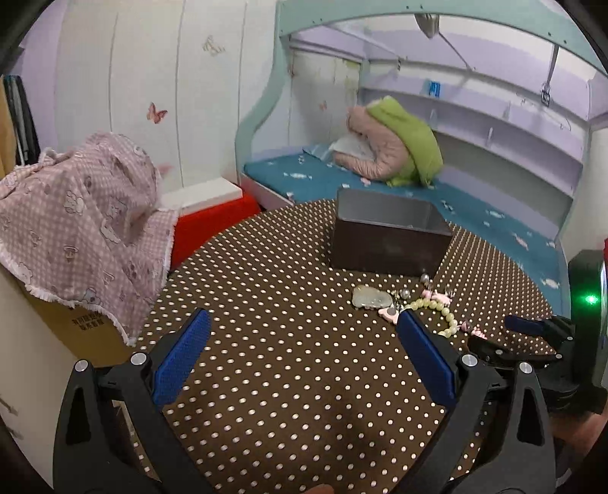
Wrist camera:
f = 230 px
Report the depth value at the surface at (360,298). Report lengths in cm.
23.4 centimeters

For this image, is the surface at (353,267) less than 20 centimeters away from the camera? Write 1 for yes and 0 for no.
0

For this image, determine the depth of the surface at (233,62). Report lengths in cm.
104.6 centimeters

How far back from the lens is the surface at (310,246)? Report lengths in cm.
32.0 centimeters

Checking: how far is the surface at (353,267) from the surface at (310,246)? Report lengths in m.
0.071 meters

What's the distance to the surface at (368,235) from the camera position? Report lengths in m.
0.251 meters

